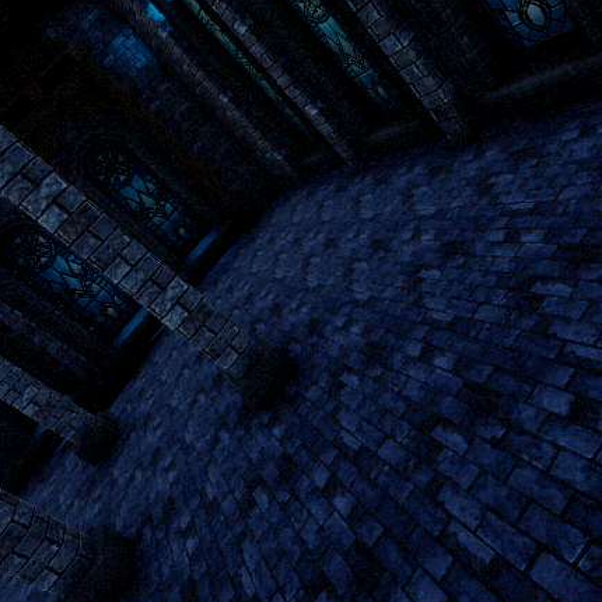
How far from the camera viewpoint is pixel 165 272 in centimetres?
499

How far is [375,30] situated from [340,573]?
6249 mm

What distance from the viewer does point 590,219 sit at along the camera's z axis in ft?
13.0

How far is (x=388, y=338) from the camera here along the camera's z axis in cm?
488

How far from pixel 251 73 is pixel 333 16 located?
13.4 ft

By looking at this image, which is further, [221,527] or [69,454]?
[69,454]

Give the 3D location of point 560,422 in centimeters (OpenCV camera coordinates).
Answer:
(169, 78, 301)

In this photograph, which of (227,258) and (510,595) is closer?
(510,595)

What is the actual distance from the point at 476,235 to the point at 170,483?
5.07 meters

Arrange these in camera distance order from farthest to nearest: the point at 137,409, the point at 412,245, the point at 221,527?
the point at 137,409 → the point at 412,245 → the point at 221,527

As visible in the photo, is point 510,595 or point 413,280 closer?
point 510,595

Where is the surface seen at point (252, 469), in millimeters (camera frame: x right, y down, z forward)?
(-541, 1858, 5064)

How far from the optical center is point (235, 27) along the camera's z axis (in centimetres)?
796

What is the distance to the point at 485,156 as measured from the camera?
5.98 meters

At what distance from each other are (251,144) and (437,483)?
10887 millimetres

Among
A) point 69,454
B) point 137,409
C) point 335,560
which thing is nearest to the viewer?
point 335,560

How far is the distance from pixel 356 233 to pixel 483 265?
3013mm

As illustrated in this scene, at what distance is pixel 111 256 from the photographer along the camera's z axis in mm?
4741

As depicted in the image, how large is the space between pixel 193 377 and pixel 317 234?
3527 mm

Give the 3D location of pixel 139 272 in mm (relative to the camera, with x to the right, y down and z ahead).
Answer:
(-1783, -327, 4874)

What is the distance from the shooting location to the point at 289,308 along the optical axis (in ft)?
23.7

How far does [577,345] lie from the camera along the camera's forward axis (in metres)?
3.27

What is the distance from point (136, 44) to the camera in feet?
37.0
